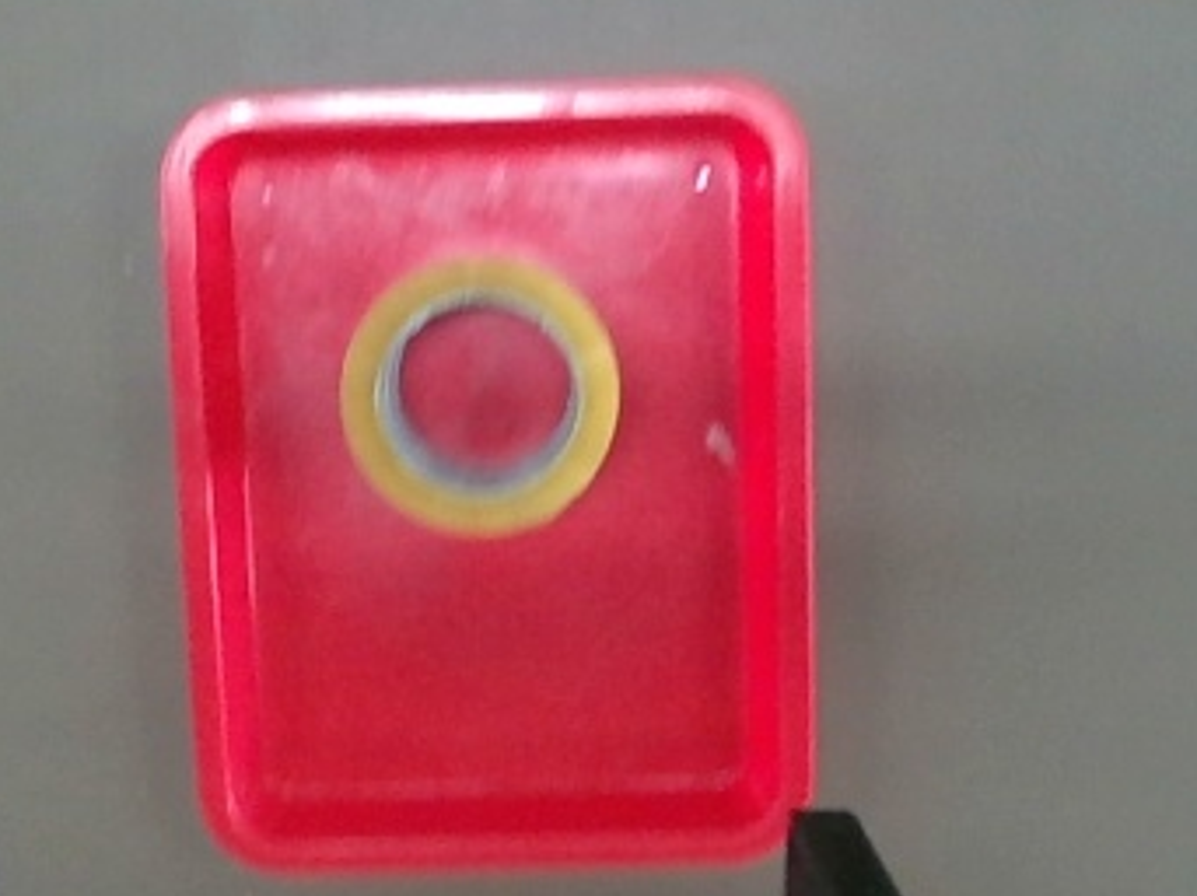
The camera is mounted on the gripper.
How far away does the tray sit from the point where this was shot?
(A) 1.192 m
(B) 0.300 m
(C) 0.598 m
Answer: C
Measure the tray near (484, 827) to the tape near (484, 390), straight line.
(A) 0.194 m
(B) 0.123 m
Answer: A
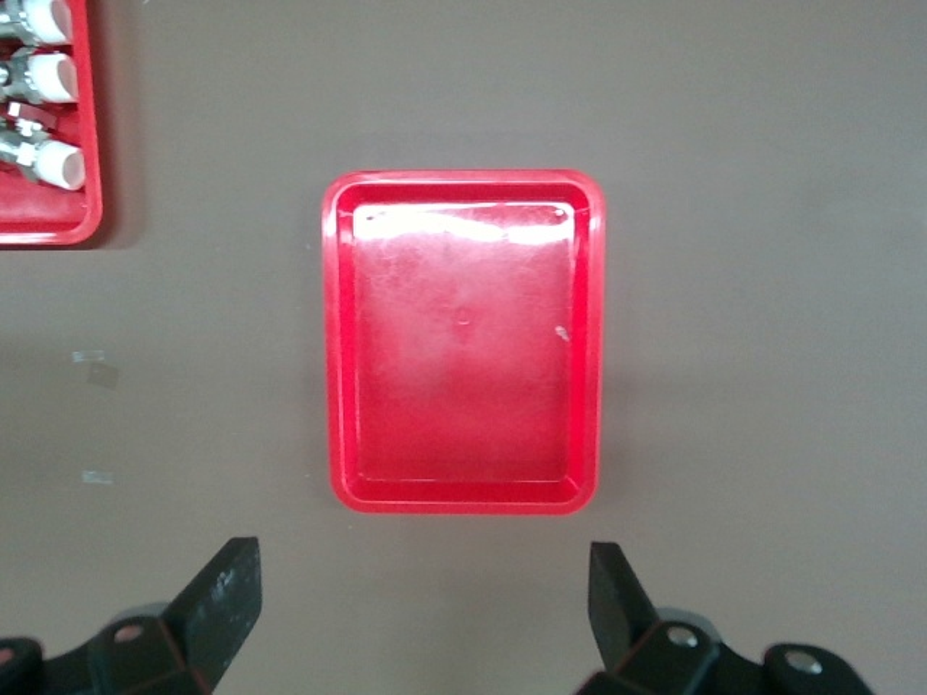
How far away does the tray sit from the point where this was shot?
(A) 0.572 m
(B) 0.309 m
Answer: A
